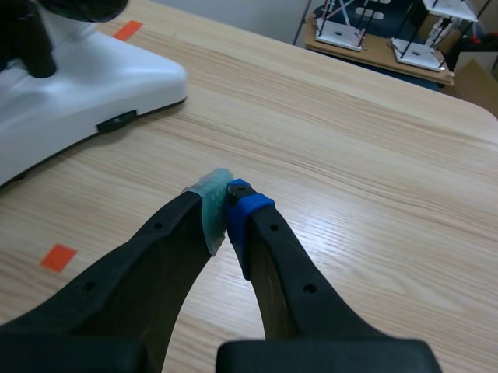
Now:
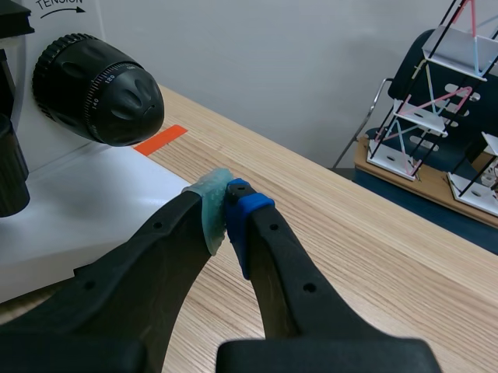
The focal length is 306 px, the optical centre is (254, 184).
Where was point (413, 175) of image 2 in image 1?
[359, 45]
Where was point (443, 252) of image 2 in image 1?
[363, 84]
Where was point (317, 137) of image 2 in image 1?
[268, 27]
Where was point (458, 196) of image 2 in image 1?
[400, 58]
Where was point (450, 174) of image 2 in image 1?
[393, 39]
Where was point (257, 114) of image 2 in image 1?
[203, 13]
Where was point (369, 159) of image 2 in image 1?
[318, 37]
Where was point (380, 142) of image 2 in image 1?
[326, 18]
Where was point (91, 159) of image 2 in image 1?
[82, 45]
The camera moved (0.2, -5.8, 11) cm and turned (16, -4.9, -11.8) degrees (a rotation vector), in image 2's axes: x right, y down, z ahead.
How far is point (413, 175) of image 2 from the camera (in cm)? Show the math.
Match in image 1: (359, 45)
Lens distortion: small
With the camera's turn undone = (359, 45) rotated by (-16, 4.9, 11.8) degrees = (397, 160)
Disparity in x = 397 - 413 = -16 px
Pixels from centre = 397 - 254 = 143 px
Depth = (focal length × move right - pixels from centre × move ahead) / disparity = (306 × 0.2 - 143 × 11) / (-16) = (61.2 - 1573) / (-16) = -1511.8 / (-16) = 94.5 cm
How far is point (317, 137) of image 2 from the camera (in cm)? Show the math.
Match in image 1: (268, 27)
Lens distortion: small
With the camera's turn undone = (268, 27) rotated by (-16, 4.9, 11.8) degrees = (313, 130)
Disparity in y = 130 - 137 = -7 px, too small to triangulate
Depth by eye ≈ 131.9 cm
